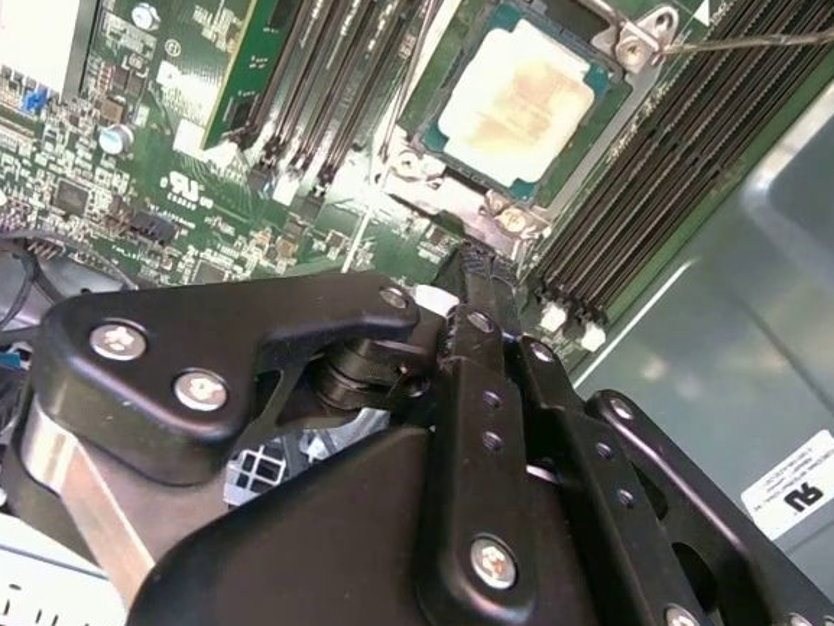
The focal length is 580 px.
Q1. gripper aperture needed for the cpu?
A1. roughly 0.044 m

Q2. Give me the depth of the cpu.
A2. It's about 0.193 m away.

